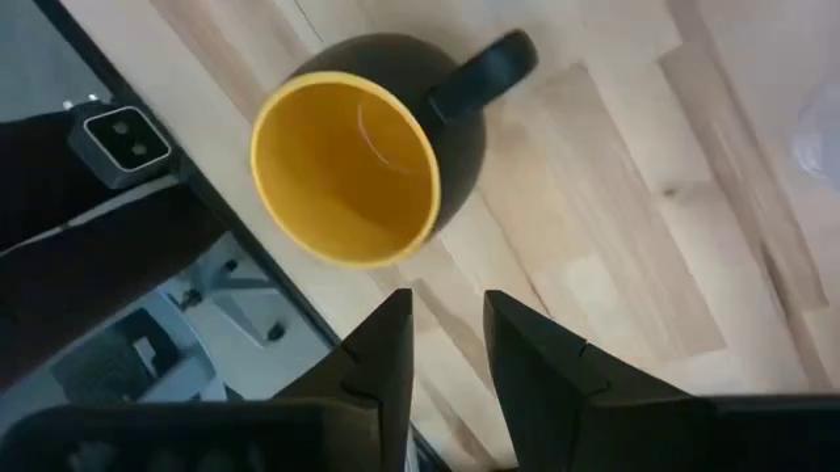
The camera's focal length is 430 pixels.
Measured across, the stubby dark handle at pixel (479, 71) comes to 1.8cm.
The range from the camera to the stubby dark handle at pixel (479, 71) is 16.0cm.
